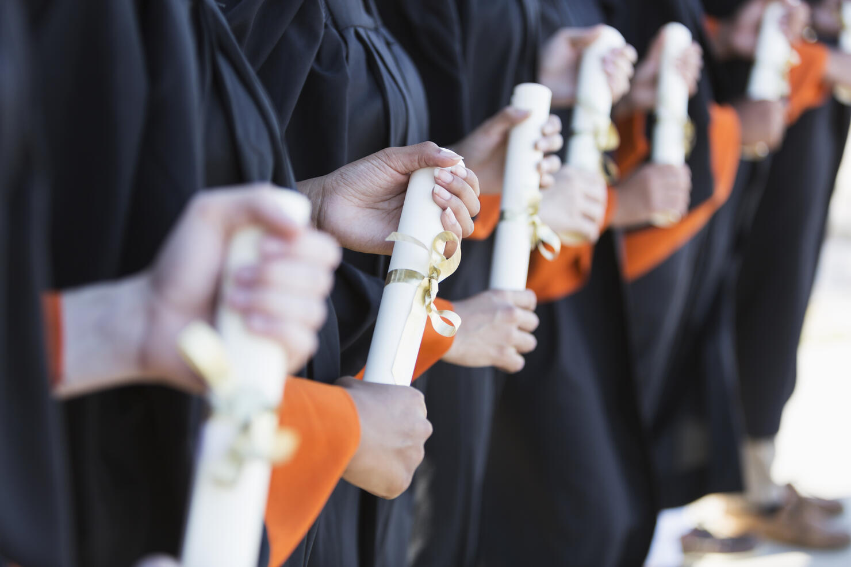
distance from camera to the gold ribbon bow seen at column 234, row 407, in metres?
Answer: about 0.727 metres
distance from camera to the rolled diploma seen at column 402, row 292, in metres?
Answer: about 1.022 metres
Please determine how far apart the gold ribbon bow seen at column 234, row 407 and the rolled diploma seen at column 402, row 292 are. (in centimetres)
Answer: about 31.7 centimetres
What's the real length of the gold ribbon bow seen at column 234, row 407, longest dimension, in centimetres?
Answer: about 9.6 centimetres
